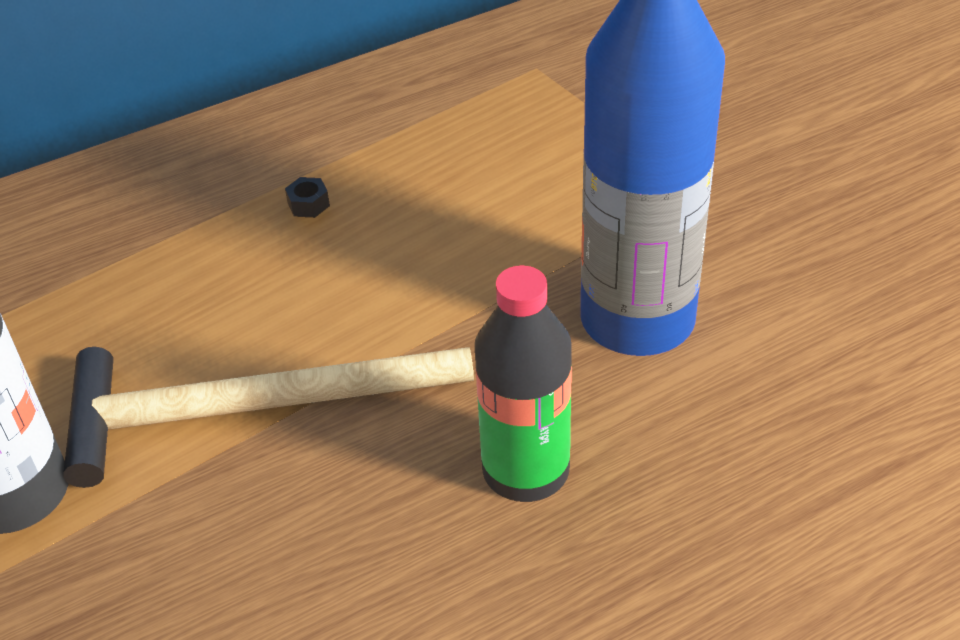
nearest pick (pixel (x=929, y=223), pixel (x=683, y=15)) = Pixel (x=683, y=15).
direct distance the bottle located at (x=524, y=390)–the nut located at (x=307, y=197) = 36.4 cm.
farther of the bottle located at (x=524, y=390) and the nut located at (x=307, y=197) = The nut.
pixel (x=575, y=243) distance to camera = 103.5 cm.
